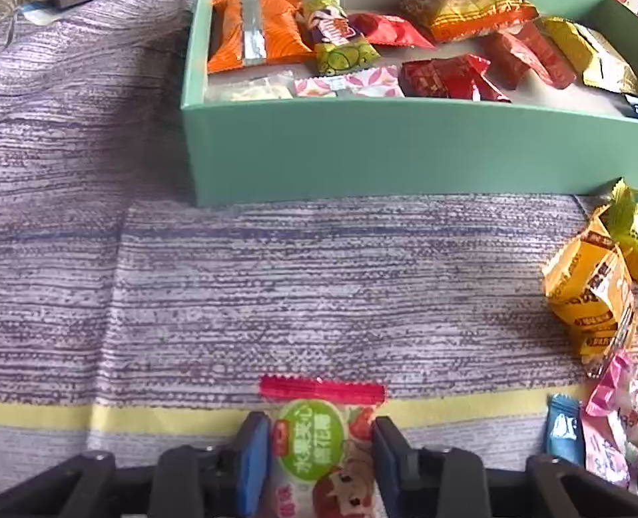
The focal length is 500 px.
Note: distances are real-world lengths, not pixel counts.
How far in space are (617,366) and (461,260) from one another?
86mm

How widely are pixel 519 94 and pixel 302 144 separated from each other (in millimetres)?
193

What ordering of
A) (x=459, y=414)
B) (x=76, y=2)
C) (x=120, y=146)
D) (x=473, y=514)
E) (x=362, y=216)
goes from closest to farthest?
1. (x=473, y=514)
2. (x=459, y=414)
3. (x=362, y=216)
4. (x=120, y=146)
5. (x=76, y=2)

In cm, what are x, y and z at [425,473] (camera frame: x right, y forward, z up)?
(2.4, 10.0, -4.7)

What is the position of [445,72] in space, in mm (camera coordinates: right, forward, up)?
(77, 282, 116)

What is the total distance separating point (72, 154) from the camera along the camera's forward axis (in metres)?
0.25

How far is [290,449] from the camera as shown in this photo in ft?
0.45

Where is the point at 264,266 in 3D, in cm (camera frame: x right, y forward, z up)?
(-2.4, 21.4, -0.3)

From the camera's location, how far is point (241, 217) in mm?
224

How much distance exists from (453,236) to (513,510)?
0.16 m

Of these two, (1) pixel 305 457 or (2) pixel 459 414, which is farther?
(2) pixel 459 414

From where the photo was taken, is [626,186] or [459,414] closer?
[459,414]

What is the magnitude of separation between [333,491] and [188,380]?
72 millimetres

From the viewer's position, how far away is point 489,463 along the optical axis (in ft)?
0.53

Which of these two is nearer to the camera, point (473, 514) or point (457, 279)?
point (473, 514)

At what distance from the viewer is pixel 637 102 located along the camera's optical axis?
32.0 cm

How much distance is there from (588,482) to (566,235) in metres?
0.19

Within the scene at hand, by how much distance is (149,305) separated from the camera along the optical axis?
0.20 meters

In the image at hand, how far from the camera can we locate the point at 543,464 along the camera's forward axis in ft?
0.29

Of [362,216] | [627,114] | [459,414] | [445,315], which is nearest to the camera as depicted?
[459,414]

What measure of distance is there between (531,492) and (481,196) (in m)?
0.19

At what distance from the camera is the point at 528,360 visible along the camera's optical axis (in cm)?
19.0

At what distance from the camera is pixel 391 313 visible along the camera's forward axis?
0.660 ft
